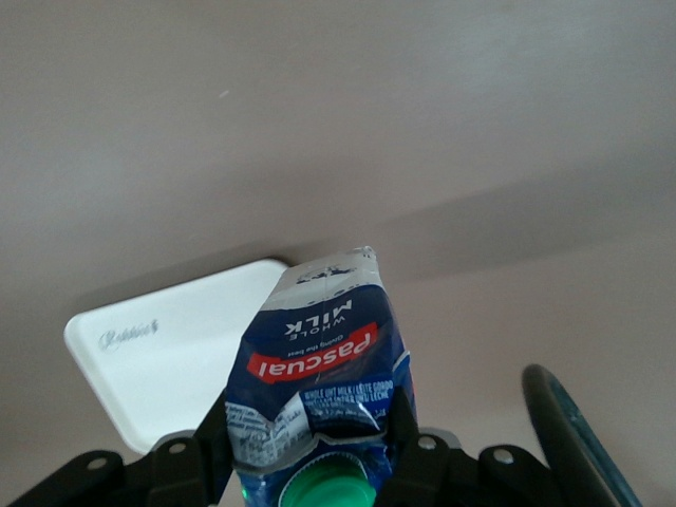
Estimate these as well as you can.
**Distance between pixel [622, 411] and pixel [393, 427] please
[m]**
0.519 m

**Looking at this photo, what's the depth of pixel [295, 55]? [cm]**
39.6 cm

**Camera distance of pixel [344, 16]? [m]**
0.382 m

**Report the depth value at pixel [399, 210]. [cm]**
43.8 cm

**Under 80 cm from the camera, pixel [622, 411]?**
yes

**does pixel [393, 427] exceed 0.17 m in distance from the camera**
no

